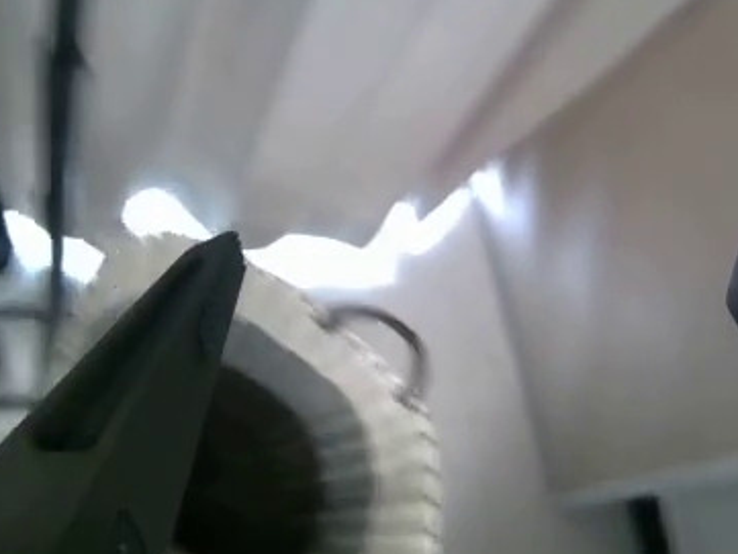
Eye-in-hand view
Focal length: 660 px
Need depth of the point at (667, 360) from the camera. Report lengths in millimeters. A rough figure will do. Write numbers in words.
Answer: one thousand ninety-six millimetres
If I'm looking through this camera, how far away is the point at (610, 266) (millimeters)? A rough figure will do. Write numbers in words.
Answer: one thousand two hundred thirteen millimetres
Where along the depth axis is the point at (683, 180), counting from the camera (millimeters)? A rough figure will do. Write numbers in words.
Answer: one thousand sixty-nine millimetres
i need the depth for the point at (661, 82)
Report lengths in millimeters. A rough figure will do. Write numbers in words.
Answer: one thousand one hundred millimetres
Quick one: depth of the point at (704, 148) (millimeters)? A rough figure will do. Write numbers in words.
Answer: one thousand thirty-three millimetres
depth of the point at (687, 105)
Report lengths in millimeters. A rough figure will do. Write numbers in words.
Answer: one thousand fifty-eight millimetres
